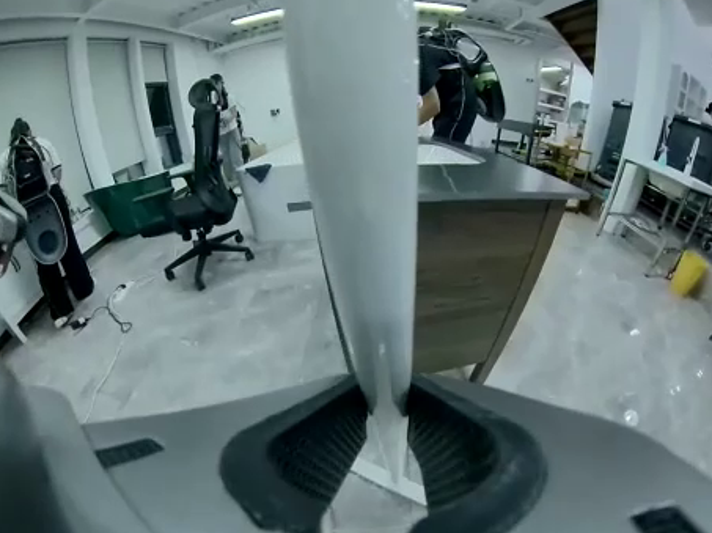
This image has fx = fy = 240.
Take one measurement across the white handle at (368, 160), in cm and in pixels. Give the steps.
Real size ≈ 3.1 cm
Edge pixels: (303, 163), (415, 158)
Size in the image = sqrt((415 - 303)^2 + (163 - 158)^2) = 112 px
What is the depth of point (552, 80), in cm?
355.9
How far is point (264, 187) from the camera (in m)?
1.474
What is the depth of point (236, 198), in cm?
138.3
